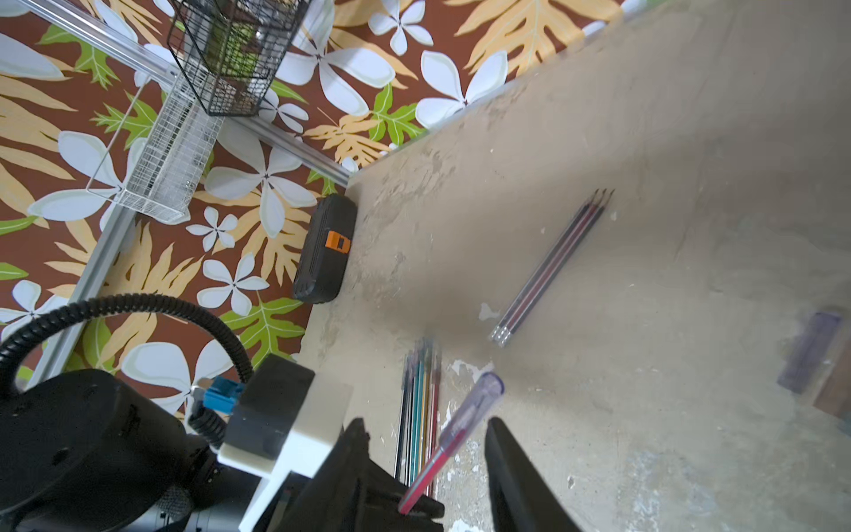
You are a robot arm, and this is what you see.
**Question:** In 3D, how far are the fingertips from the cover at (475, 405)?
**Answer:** 3.0 centimetres, roughly.

